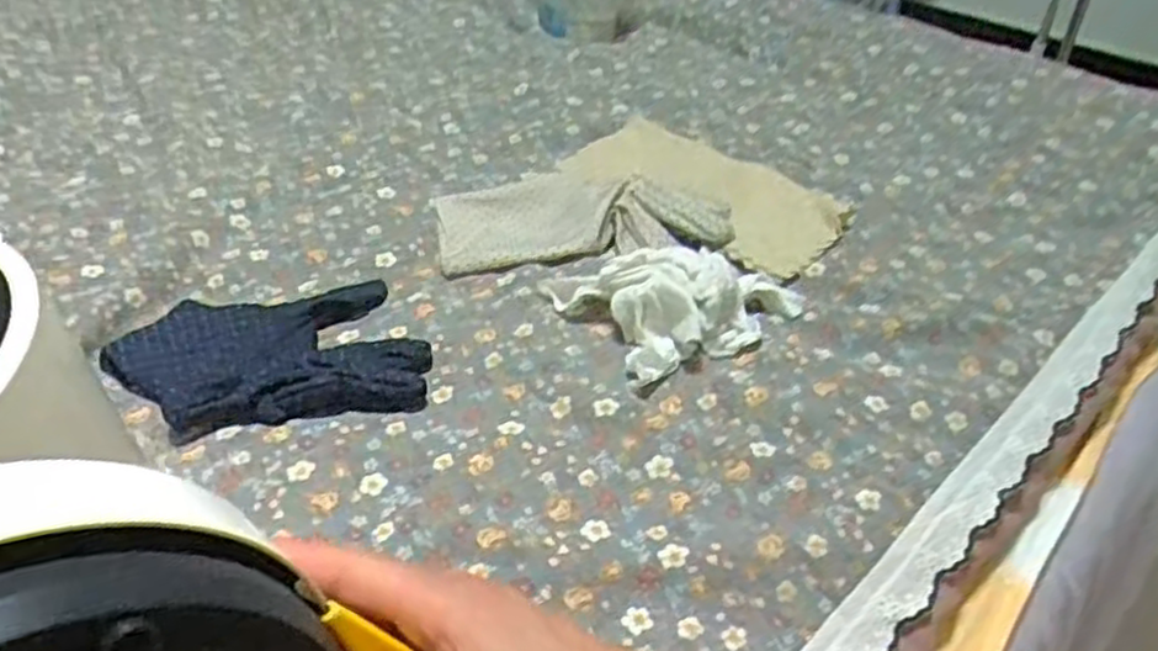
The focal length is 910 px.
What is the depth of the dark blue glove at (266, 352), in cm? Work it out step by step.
Opposite edges: (122, 386), (427, 341)
Physical size ≈ 15.9 cm
Apparent size = √((427 - 122)² + (386 - 341)²) = 308 px
Depth = focal length · physical size / apparent size = 910 · 15.9 / 308 = 47.0 cm
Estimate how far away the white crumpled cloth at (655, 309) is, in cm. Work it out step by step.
Opposite edges: (539, 285), (803, 305)
Physical size ≈ 14.3 cm
Apparent size = √((803 - 539)² + (305 - 285)²) = 265 px
Depth = focal length · physical size / apparent size = 910 · 14.3 / 265 = 49.1 cm
